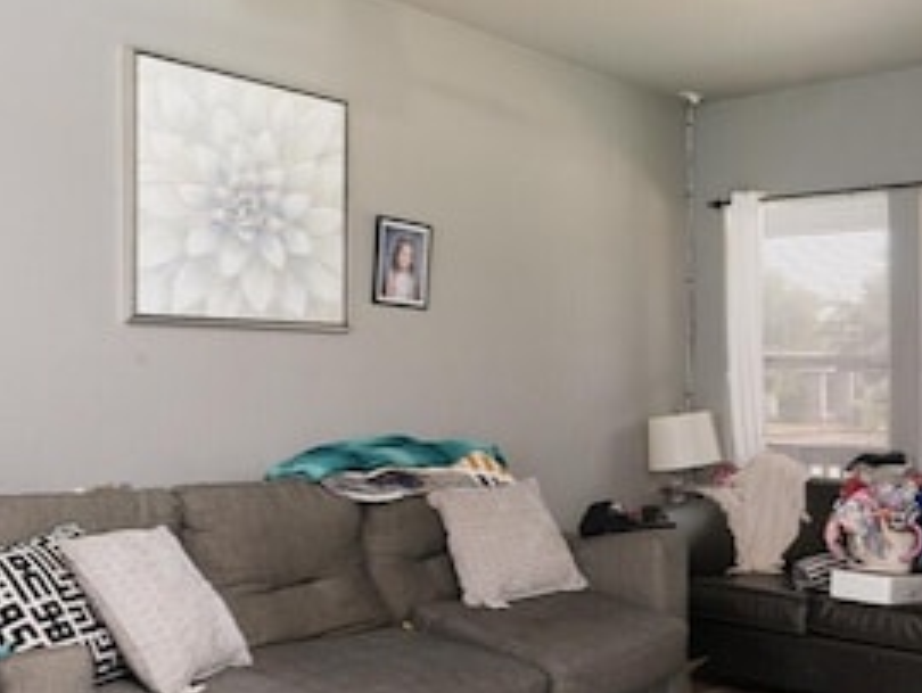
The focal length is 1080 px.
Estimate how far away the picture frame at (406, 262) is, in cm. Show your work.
Endpoints: (404, 218), (399, 308)
True size ≈ 32.1 cm
Size in pixels = √((404 - 399)² + (308 - 218)²) = 90 px
Depth = focal length · true size / size in pixels = 1080 · 32.1 / 90 = 385.2 cm
